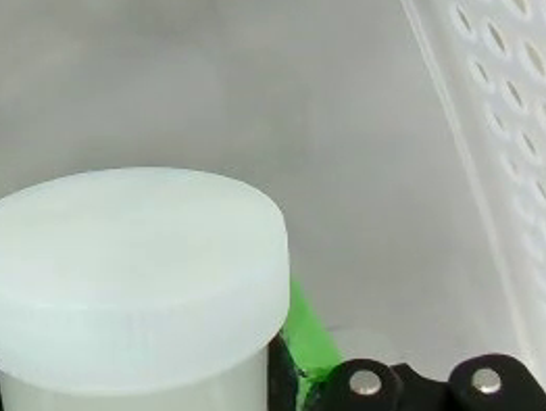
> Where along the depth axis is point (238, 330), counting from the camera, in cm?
It's 12.0 centimetres away.
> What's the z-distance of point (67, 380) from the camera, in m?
Depth: 0.113 metres.
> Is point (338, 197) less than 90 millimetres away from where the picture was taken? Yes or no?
no
